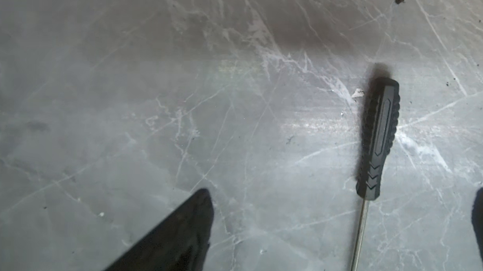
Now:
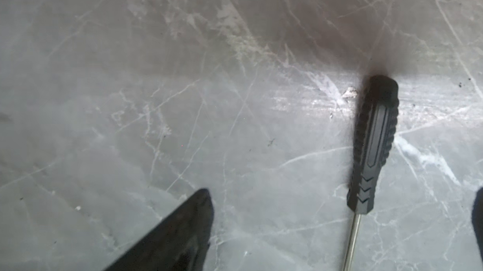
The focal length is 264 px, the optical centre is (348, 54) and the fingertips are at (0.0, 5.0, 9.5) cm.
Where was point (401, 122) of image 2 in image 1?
[401, 117]
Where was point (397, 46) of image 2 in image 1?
[396, 53]
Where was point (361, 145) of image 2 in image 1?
[370, 136]
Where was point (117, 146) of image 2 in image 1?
[147, 150]
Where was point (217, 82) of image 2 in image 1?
[244, 87]
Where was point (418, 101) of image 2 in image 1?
[414, 99]
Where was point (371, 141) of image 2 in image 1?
[378, 131]
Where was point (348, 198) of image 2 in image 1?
[357, 189]
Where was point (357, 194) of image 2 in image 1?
[365, 182]
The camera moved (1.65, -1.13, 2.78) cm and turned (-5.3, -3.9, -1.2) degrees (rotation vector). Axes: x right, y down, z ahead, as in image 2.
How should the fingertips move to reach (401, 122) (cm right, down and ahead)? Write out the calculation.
In image 1: (401, 117)
Lens distortion: small
Corrected for the turn = (401, 117) rotated by (5.3, 3.9, 1.2) degrees = (418, 94)
Shift in y = 94 − 122 = -28 px
Pixels from centre = 94 − 54 = 40 px
Depth = (focal length × move down − pixels from centre × move ahead) ÷ shift = (264 × (-1.13) − 40 × 2.78) ÷ (-28) = (-298.32 − 111.2) ÷ (-28) = -409.52 ÷ (-28) = 14.6 cm
Right of the camera ≈ 3.0 cm
Down from the camera ≈ 3.5 cm
Offset = (right, down, depth) − fingertips = (3.0, 3.5, 14.6) − (0.0, 5.0, 9.5) = (3.0, -1.5, 5.1) cm
Between the fingers? no
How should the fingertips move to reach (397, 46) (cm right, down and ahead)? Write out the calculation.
In image 1: (396, 53)
Lens distortion: small
Corrected for the turn = (396, 53) rotated by (5.3, 3.9, 1.2) degrees = (415, 30)
Shift in x = 415 − 397 = 18 px
Pixels from centre = 415 − 348 = 67 px
Depth = (focal length × move right − pixels from centre × move ahead) ÷ shift = (264 × 1.65 − 67 × 2.78) ÷ 18 = (435.6 − 186.26) ÷ 18 = 249.34 ÷ 18 = 13.9 cm
Right of the camera = (x − centre x) × depth ÷ focal length = (397 − 348) × 13.9 ÷ 264 = 2.6 cm
Down from the camera = (y − centre y) × depth ÷ focal length = (46 − 54) × 13.9 ÷ 264 = -0.4 cm
Offset = (right, down, depth) − fingertips = (2.6, -0.4, 13.9) − (0.0, 5.0, 9.5) = (2.6, -5.4, 4.4) cm
Between the fingers? no
